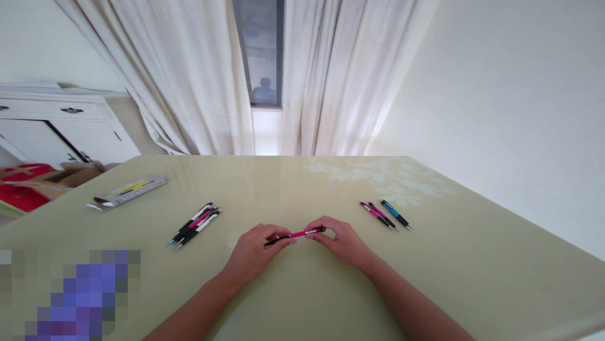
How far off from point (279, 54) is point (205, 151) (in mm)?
1232

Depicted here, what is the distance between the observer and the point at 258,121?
1.400 meters

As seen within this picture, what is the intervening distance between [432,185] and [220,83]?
4.851 ft

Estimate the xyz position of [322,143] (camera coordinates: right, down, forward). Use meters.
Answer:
(0.205, -0.377, 1.614)

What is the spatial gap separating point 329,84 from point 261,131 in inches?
31.17

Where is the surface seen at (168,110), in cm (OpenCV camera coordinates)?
(-96.5, -57.0, 110.8)

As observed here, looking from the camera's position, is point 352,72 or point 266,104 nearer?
point 352,72

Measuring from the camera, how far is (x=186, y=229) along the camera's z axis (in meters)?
0.391

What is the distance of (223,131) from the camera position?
4.513 feet

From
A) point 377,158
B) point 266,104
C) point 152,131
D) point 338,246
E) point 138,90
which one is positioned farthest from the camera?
point 266,104

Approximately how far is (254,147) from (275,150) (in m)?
0.219

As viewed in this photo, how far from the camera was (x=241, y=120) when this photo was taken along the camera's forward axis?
1291 millimetres

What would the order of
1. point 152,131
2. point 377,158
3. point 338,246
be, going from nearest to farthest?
point 338,246
point 377,158
point 152,131

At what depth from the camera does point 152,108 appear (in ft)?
3.354

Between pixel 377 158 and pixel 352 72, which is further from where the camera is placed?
pixel 352 72

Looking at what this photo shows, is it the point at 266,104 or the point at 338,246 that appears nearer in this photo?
the point at 338,246

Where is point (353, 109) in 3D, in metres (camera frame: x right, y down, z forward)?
(0.484, -0.766, 1.419)

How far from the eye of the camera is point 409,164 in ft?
2.635

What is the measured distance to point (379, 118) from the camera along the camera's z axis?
1.510 metres

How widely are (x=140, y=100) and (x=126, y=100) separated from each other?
6.4cm

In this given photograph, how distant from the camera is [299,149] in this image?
1.620 meters

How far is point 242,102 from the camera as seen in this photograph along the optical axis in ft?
3.947

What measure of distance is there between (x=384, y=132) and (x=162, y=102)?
190.6 centimetres
